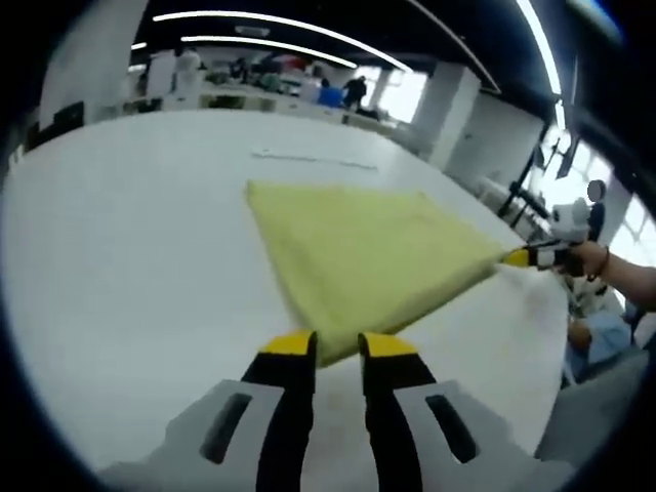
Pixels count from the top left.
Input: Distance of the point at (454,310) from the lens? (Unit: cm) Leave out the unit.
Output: 19.6
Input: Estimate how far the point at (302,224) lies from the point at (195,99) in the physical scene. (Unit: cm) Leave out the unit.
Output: 213.3
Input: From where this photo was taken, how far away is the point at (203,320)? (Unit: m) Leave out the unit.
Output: 0.119
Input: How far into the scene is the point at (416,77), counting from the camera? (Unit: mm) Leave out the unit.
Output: 3791
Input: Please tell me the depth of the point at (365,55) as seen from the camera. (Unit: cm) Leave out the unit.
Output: 419.9
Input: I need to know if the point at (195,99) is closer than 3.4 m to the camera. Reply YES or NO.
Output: YES
